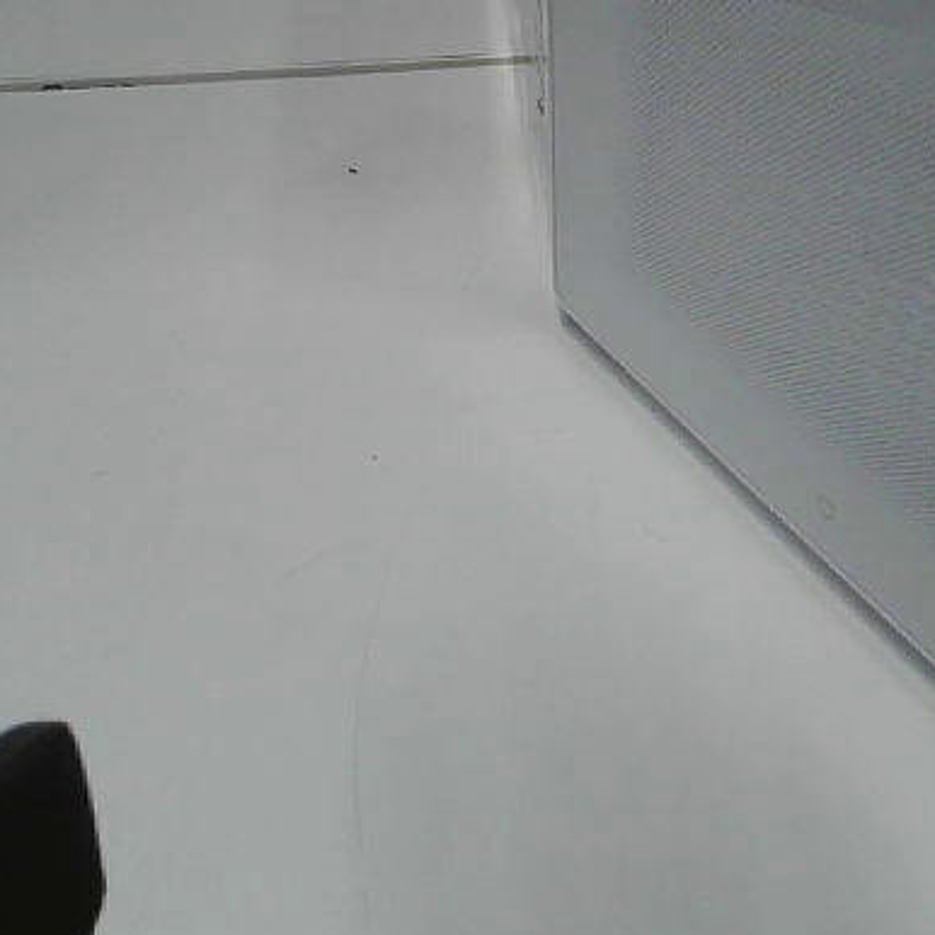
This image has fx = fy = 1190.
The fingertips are 24.7 cm off the table.
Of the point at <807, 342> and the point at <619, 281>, the point at <619, 281> is lower.
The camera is 35.9 cm above the table.
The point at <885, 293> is 13.2 cm above the table.
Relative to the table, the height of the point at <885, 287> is 13.4 cm.
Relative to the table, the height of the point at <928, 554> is 5.2 cm.
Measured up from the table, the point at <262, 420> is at 0.0 cm.
